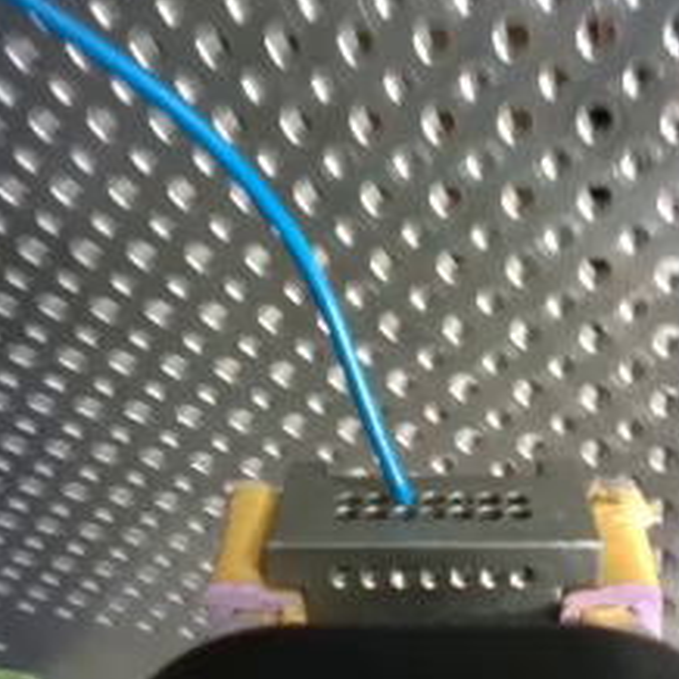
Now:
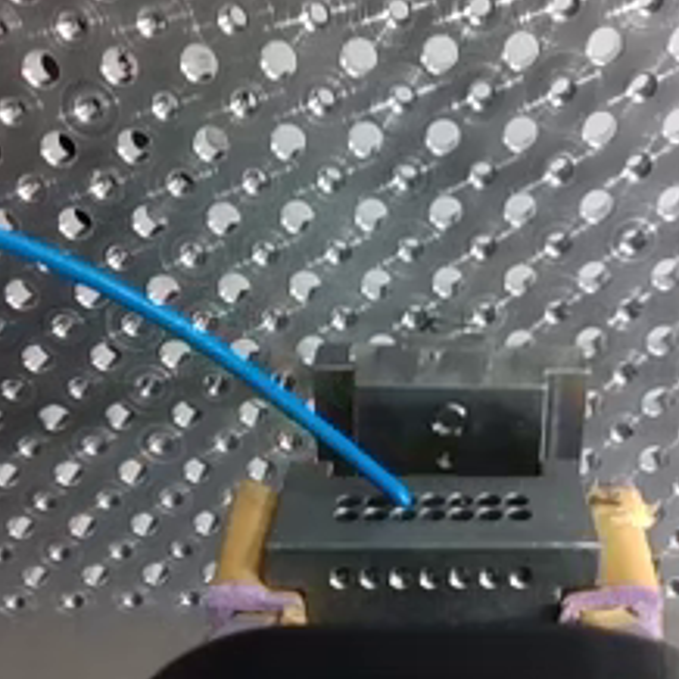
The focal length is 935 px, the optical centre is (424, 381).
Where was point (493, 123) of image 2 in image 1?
out of view
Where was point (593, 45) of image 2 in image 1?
out of view
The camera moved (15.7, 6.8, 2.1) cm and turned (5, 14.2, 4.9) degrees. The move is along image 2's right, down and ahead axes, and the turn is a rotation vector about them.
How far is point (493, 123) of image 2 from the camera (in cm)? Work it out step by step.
Same point in image 1: out of view, so can't triangulate
Depth ≈ 24.1 cm
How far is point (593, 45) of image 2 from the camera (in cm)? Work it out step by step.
Same point in image 1: out of view, so can't triangulate
Depth ≈ 23.3 cm
